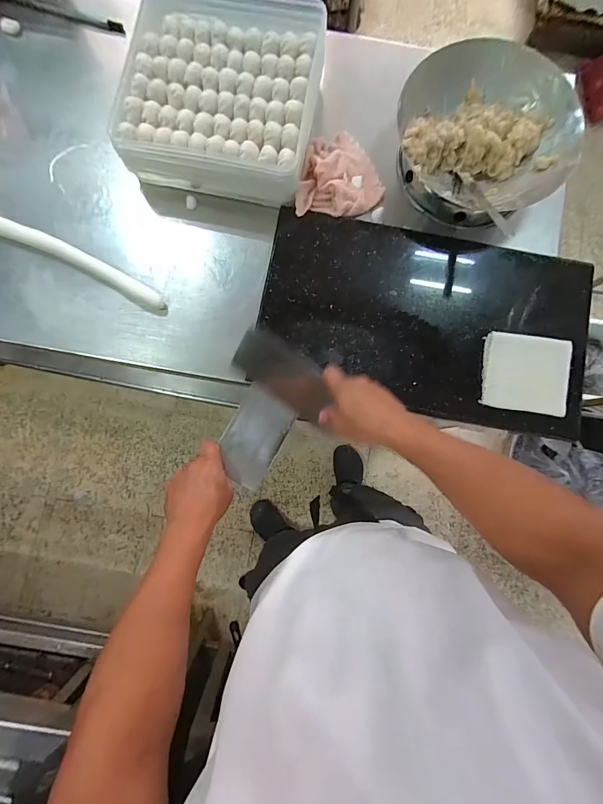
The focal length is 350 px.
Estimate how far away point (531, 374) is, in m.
0.551
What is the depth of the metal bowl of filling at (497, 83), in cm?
59.9
